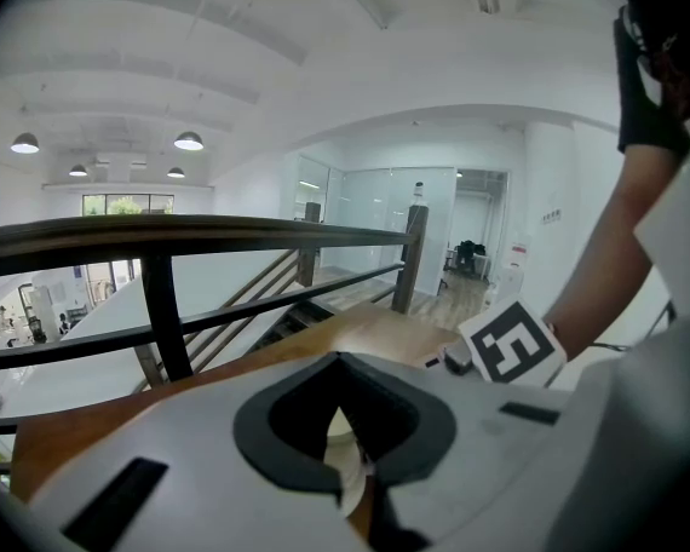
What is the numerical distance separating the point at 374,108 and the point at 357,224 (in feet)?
8.355

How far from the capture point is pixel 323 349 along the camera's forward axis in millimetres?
431

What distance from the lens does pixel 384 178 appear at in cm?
347.4

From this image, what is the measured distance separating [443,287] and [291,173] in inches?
151.47

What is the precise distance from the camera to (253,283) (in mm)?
1926

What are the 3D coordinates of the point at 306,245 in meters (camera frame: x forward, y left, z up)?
(0.509, 0.109, 0.088)

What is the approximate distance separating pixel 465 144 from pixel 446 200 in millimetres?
1075

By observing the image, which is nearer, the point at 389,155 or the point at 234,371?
the point at 234,371

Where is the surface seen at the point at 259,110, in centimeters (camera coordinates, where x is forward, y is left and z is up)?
(252.7, 161.6, 320.3)

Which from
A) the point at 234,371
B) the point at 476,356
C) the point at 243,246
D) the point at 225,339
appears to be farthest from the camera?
the point at 225,339

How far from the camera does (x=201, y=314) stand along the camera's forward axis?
35.4cm

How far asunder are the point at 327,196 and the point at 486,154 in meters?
3.200

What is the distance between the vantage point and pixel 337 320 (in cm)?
57.5

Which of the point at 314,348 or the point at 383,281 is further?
the point at 383,281

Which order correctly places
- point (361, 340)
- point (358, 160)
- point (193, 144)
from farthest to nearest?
point (358, 160)
point (193, 144)
point (361, 340)

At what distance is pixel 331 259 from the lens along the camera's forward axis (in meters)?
4.193

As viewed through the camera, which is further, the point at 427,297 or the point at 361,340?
the point at 427,297

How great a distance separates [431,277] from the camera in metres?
3.297

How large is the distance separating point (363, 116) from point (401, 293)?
1911 millimetres

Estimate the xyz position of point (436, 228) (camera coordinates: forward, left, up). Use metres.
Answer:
(3.095, -1.672, 0.851)

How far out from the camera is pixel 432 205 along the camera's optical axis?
3.053m

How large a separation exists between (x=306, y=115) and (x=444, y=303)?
11.866 feet

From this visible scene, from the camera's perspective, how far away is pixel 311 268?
2549mm
